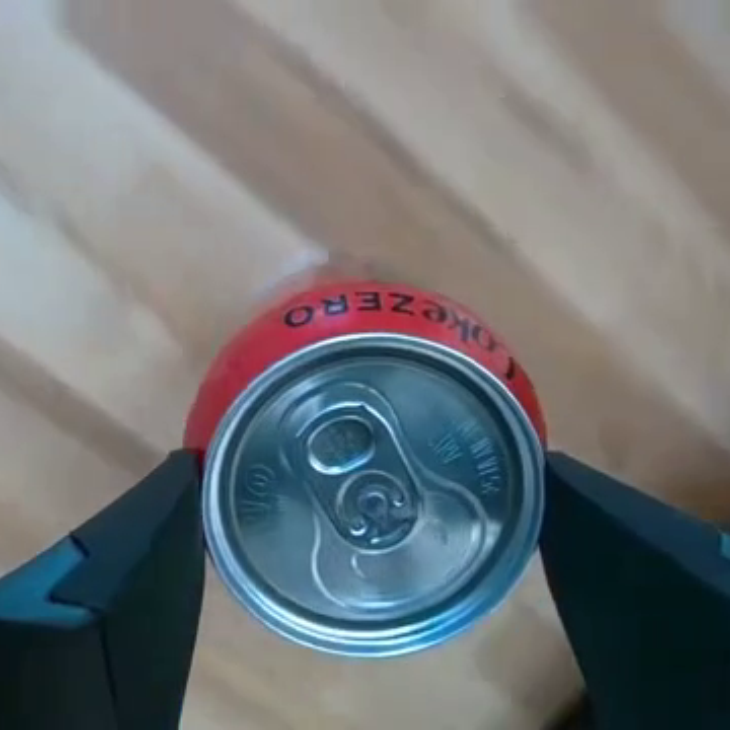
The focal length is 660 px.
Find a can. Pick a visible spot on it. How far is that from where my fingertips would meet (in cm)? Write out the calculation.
Where the fingertips would meet: pixel (386, 479), depth: about 10.9 cm
Can: pixel (368, 426), depth: about 10.2 cm
Forward = object depth - fingertip depth = 10.2 - 10.9 = -0.7 cm
Right of the fingertips: about -0.4 cm
Down from the fingertips: about -0.9 cm
Total distance = sqrt(forward^2 + right^2 + down^2) = sqrt((-0.7)^2 + (-0.4)^2 + (-0.9)^2) = 1.2 cm
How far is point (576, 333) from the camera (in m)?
0.236
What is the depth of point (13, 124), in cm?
20.1
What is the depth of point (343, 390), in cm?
10.1
